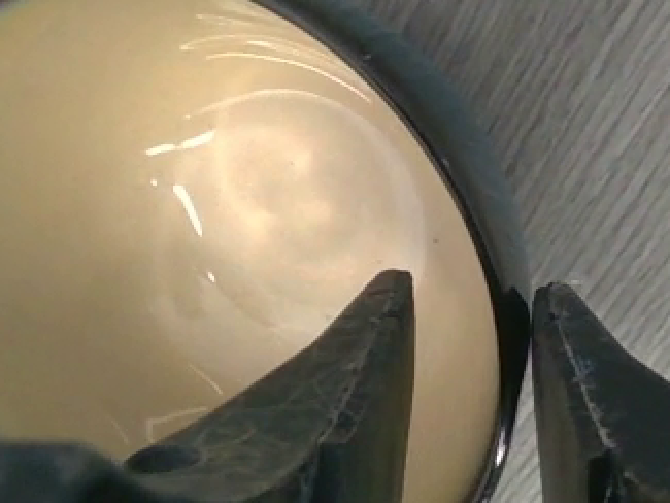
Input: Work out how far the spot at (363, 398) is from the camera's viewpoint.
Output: 96 millimetres.
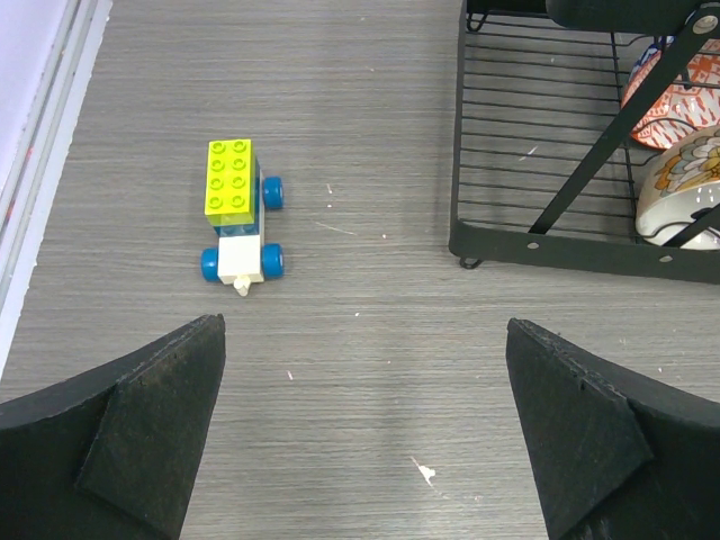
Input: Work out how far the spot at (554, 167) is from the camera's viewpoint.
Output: 436 millimetres.
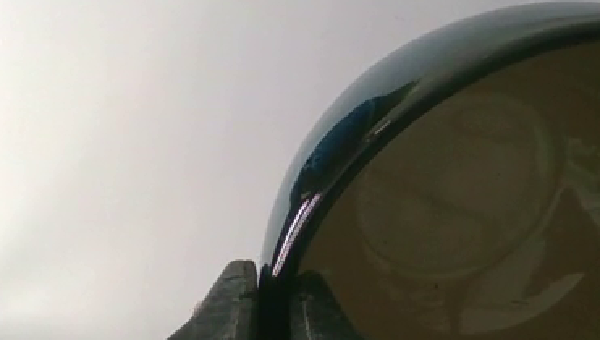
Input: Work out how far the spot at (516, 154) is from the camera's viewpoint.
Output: 168 millimetres.
